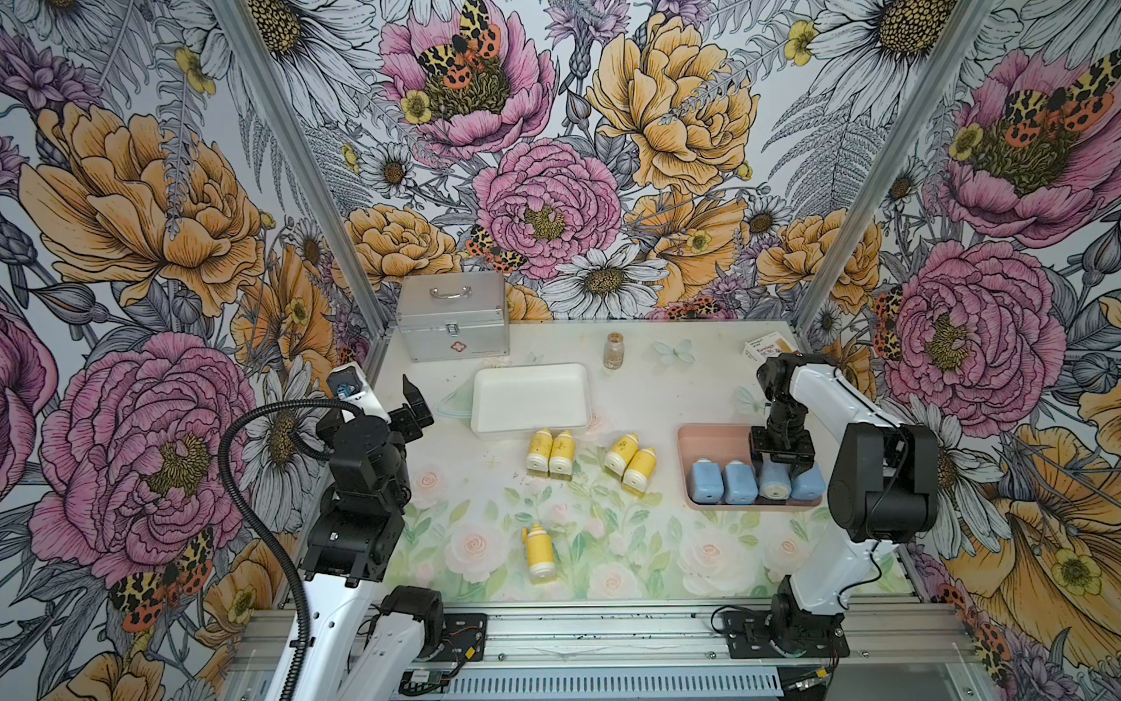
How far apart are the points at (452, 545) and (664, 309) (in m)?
0.806
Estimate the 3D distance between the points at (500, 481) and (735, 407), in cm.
58.1
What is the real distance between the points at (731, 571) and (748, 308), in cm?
71.6
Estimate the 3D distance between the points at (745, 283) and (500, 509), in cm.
84.3
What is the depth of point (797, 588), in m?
0.660
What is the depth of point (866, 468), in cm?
49.9
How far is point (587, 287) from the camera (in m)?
1.190
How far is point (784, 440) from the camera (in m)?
0.778
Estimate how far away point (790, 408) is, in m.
0.740
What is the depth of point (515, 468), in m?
0.964
